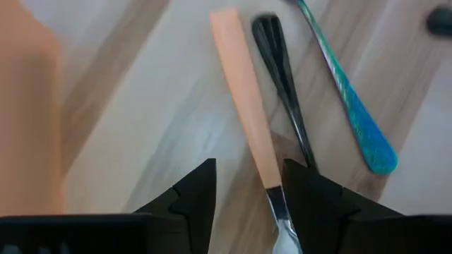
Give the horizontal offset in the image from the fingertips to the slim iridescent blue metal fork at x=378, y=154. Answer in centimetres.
Right: 7.7 cm.
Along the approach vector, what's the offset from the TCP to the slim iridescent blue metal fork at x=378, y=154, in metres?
0.023 m.
